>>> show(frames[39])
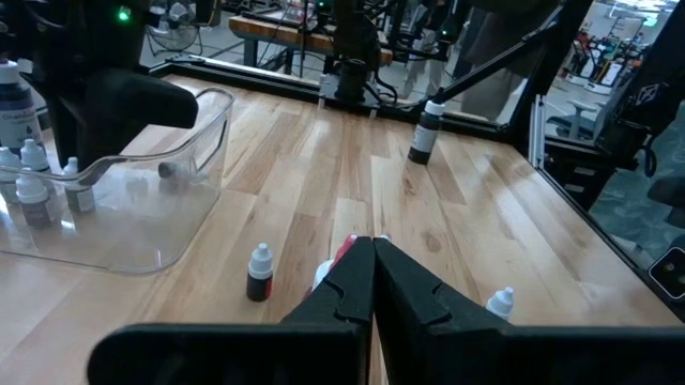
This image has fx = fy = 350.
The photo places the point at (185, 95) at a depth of 24.5 cm.
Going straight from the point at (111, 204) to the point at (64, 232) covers 4.5 cm.
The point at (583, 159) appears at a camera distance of 75.0 cm.
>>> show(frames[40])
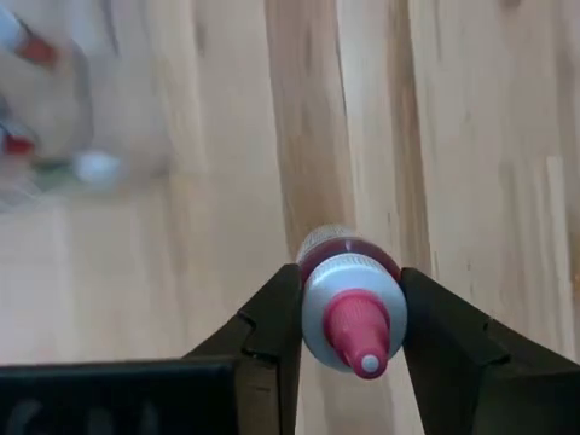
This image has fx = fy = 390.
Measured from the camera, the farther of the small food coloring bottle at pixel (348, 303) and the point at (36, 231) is the point at (36, 231).
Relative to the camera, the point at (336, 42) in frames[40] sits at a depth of 24.0 cm.
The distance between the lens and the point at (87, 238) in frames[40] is 25.0 cm.
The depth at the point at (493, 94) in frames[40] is 23.5 cm.
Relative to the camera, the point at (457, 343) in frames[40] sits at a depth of 6.4 cm.
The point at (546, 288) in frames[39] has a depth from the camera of 35.4 cm.
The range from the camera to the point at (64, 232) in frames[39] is 25.8 cm.
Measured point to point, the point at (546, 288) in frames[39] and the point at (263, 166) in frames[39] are 35.5 cm apart.
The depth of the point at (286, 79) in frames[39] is 75.5 cm.
